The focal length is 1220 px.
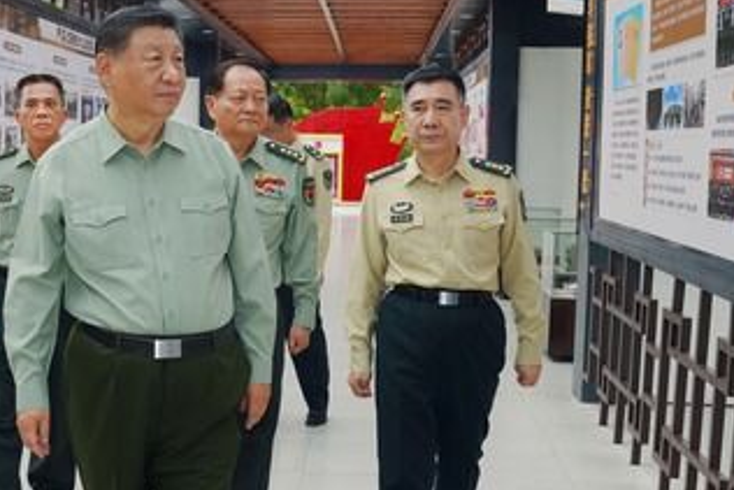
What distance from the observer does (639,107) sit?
5254mm

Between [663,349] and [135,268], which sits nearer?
[135,268]

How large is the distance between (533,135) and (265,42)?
7.22 metres

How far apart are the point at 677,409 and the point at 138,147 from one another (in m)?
2.87

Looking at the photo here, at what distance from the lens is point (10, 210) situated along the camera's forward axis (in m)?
4.02

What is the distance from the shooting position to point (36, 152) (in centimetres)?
428

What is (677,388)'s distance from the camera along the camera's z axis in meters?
4.77

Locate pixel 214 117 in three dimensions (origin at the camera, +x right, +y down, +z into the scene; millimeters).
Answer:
(-476, -400, 3794)

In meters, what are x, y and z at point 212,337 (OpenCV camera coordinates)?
(-0.32, 0.19, 2.50)

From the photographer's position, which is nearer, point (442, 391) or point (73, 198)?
point (73, 198)

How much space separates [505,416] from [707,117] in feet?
8.25

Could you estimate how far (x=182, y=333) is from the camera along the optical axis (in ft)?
8.05

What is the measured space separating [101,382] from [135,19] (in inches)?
30.0

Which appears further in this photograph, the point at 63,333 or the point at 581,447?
the point at 581,447

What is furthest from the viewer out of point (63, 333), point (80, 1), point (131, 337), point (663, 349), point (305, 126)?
point (305, 126)

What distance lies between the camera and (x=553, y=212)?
9265 millimetres

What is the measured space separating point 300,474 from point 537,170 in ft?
23.4

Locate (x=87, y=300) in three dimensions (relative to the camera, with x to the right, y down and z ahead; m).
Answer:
(-0.58, 0.12, 2.48)

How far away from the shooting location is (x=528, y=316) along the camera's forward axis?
140 inches

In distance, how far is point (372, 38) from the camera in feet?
57.4

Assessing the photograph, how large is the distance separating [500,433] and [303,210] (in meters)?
2.56

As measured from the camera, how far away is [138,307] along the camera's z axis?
2.42m

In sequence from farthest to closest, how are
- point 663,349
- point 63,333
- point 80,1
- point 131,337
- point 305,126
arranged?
point 305,126 > point 80,1 > point 663,349 > point 63,333 > point 131,337
